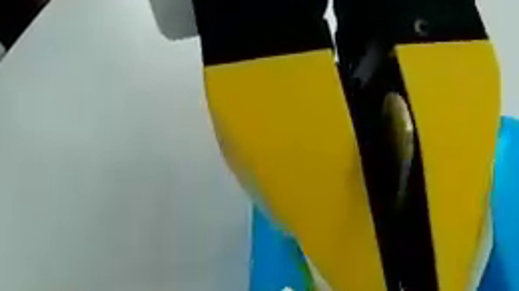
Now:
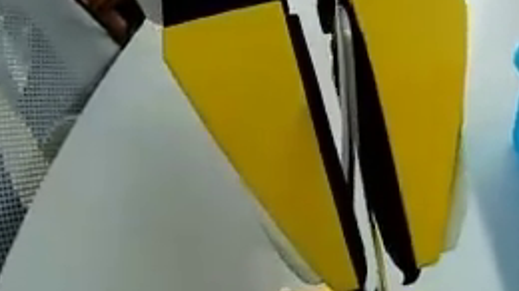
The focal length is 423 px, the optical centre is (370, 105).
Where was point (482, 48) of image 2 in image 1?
hidden
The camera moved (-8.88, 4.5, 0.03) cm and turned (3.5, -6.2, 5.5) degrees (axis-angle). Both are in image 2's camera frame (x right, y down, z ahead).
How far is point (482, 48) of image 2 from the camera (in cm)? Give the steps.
In image 1: hidden, so can't triangulate
Estimated depth ≈ 27.7 cm
